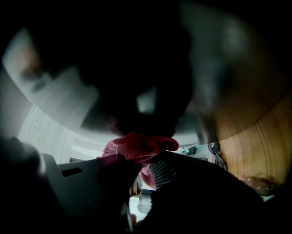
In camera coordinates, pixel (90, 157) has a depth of 808 mm.
